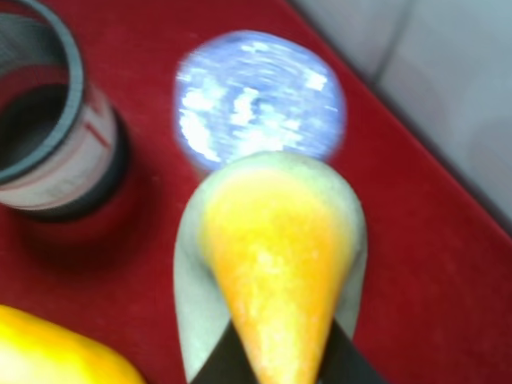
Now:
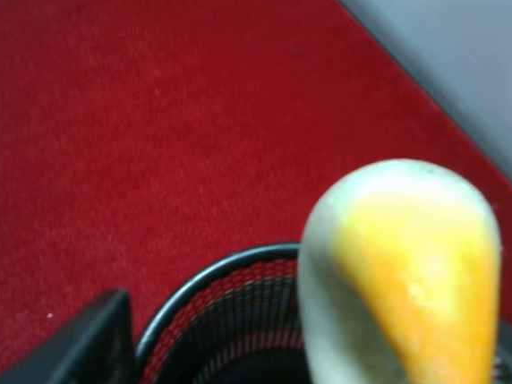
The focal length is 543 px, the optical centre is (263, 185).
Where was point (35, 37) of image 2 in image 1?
out of view
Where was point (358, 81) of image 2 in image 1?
out of view
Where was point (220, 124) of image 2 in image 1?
out of view
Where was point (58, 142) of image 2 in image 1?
out of view
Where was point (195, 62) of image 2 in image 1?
out of view
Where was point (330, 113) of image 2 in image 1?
out of view
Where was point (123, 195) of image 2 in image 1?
out of view
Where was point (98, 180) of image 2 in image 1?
out of view
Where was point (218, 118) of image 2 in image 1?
out of view
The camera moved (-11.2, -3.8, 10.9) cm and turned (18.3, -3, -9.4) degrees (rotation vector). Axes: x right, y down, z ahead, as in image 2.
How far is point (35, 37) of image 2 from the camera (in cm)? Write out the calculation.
Same point in image 1: out of view, so can't triangulate
Estimated depth ≈ 31.4 cm
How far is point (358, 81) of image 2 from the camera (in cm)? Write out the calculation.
Same point in image 1: out of view, so can't triangulate
Estimated depth ≈ 30.6 cm
